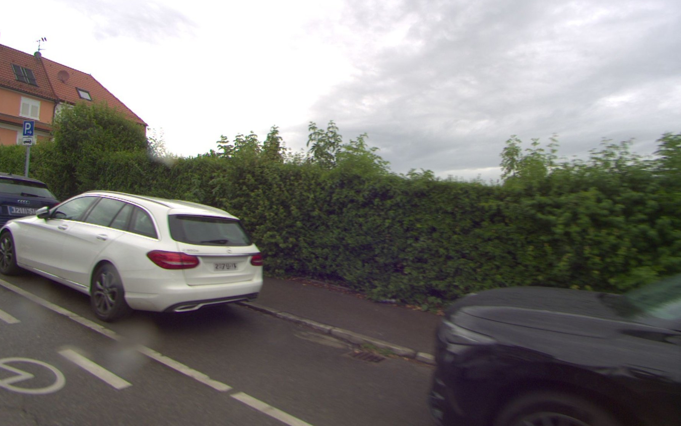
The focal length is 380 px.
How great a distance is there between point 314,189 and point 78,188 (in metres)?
9.81

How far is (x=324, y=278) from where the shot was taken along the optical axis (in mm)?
7902

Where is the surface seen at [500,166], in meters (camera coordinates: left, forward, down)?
(-4.25, 9.89, -1.20)

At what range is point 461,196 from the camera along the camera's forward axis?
631 centimetres

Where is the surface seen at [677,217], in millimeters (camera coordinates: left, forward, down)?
(-4331, 4710, 56)

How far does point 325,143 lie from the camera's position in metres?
8.69

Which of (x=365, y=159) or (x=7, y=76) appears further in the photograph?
(x=7, y=76)

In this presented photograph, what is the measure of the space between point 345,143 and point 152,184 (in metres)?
6.00

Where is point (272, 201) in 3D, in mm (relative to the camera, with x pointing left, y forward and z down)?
(1483, 8273, -233)

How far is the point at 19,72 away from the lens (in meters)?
36.4

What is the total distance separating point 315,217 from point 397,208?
183 centimetres

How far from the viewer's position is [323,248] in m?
7.71

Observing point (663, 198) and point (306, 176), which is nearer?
point (663, 198)

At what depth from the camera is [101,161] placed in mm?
11550

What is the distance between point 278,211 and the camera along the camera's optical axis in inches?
317

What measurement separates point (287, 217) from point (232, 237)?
3314 millimetres

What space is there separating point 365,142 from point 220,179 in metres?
3.44

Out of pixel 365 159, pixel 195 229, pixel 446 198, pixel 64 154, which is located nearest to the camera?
pixel 195 229

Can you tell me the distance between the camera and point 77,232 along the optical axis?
4.85 meters

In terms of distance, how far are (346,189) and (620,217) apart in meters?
4.45

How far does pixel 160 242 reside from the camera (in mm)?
4211

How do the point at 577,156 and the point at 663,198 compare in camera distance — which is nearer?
the point at 663,198

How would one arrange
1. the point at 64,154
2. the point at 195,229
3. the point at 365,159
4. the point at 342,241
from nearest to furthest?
the point at 195,229
the point at 342,241
the point at 365,159
the point at 64,154
